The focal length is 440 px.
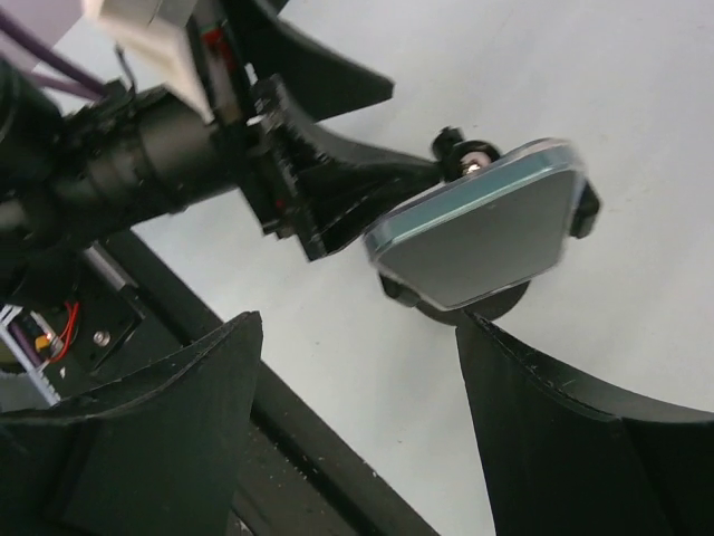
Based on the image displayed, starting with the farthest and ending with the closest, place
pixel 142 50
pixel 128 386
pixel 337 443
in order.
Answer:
pixel 337 443
pixel 142 50
pixel 128 386

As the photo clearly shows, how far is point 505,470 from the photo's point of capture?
103 mm

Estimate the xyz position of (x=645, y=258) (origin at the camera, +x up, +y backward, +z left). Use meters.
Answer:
(0.010, -0.340, -0.223)

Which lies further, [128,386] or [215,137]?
[215,137]

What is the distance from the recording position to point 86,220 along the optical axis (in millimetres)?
204

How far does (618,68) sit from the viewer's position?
0.382 meters

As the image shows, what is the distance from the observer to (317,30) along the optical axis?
0.459 metres

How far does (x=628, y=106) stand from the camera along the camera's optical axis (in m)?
0.373

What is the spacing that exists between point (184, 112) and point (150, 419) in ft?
0.508

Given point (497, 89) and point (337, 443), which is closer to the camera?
point (337, 443)

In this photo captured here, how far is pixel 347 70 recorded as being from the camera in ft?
0.849

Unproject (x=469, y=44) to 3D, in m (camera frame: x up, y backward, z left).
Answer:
(0.220, -0.419, -0.104)

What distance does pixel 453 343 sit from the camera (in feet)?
1.173

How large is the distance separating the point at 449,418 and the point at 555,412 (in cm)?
28.7

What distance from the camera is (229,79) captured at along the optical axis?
17.9 centimetres

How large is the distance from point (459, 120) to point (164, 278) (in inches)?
12.75

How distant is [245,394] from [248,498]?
0.282m

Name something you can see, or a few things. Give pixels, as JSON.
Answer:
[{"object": "phone", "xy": [480, 229]}]
